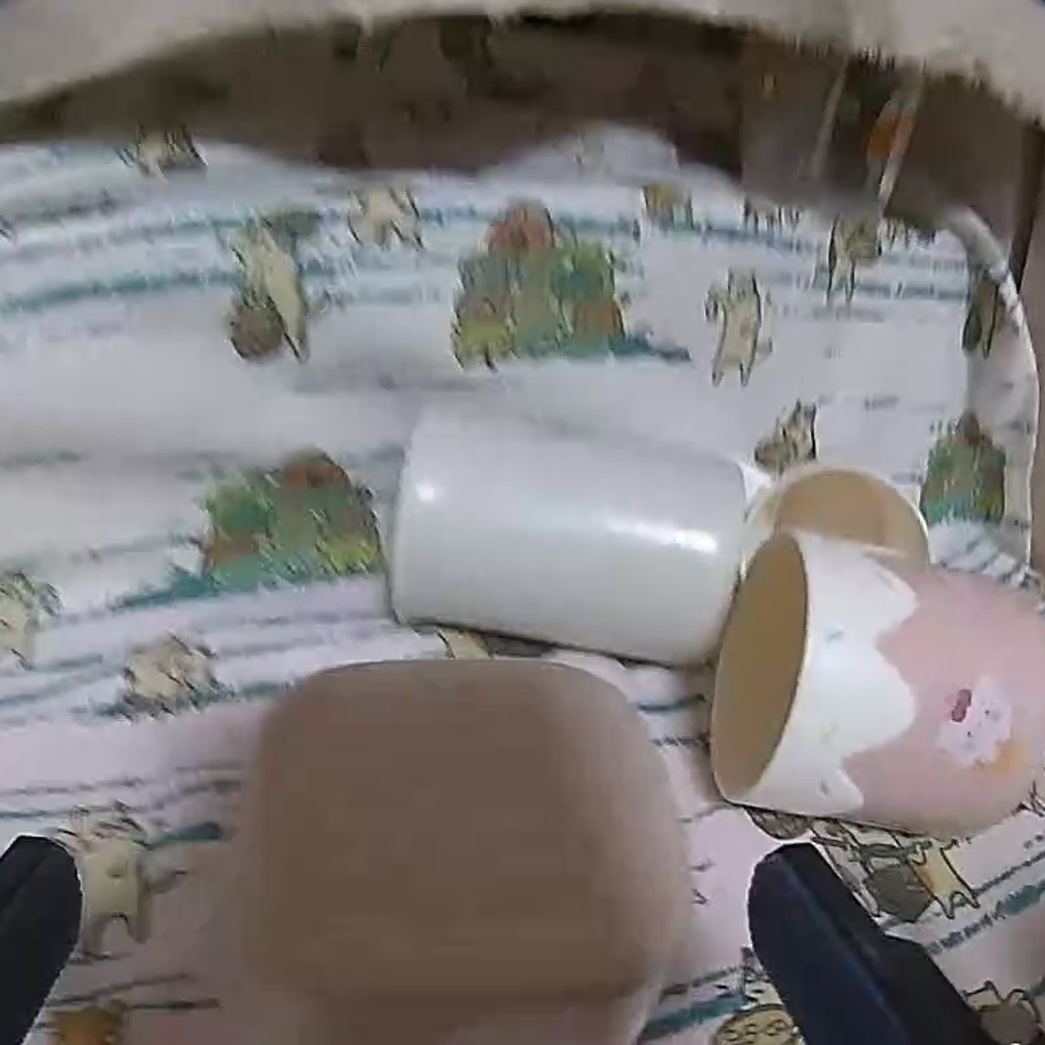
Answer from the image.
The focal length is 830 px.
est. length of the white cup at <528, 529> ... 11.2 centimetres
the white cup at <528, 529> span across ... 7.1 centimetres
